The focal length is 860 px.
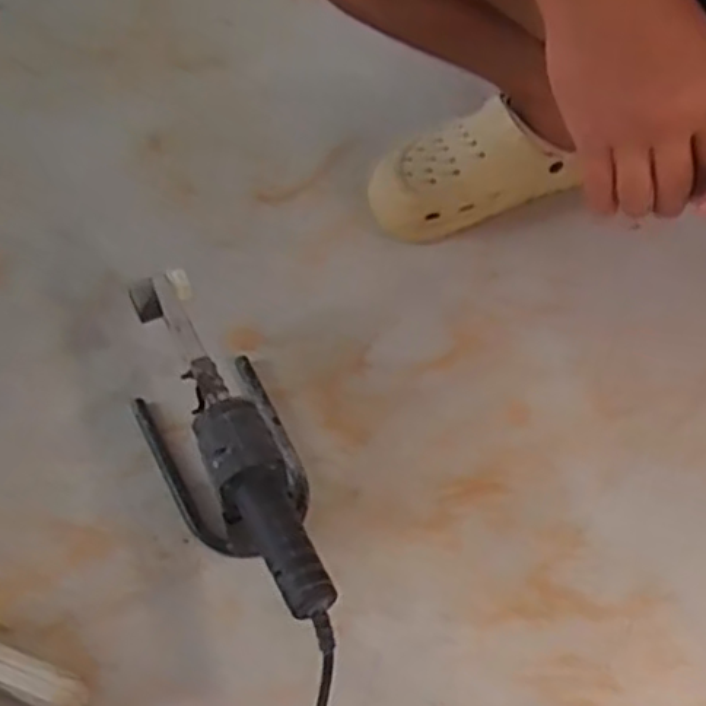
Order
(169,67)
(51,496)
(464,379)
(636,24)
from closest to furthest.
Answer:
(636,24) < (51,496) < (464,379) < (169,67)

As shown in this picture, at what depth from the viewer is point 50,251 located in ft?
2.92

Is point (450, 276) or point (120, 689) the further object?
point (450, 276)

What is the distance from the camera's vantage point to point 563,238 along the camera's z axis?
0.86 meters

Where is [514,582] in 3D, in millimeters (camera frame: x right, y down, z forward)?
(127, 181, 669)

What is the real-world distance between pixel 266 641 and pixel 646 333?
1.458 ft

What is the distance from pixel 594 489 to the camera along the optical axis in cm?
71.8

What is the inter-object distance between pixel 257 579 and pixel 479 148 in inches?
18.54

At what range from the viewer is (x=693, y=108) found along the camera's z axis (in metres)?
0.46

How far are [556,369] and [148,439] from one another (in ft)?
1.21

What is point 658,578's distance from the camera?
67.8cm

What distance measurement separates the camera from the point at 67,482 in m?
0.71

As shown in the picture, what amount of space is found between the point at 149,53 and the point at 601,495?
2.605 ft

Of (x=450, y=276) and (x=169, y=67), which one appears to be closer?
(x=450, y=276)

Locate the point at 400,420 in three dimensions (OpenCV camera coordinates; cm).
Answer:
(4.1, 5.9, 74.2)

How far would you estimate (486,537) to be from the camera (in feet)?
2.26

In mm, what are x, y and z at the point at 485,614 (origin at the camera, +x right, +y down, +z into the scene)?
(102, 202, 654)

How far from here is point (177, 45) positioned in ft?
3.65

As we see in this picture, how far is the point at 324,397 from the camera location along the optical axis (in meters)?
0.76

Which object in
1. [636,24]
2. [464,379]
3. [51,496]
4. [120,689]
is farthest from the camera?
[464,379]

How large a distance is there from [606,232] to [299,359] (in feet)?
1.11

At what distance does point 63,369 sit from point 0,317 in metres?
0.14

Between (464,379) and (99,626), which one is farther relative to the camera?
(464,379)
